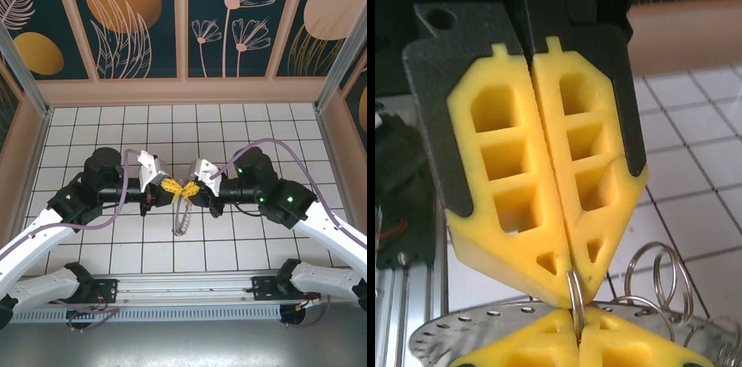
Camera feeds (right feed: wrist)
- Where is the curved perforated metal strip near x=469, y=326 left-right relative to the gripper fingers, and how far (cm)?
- 4.1 centimeters to the left
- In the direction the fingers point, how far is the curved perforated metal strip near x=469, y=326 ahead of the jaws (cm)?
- around 2.5 centimeters
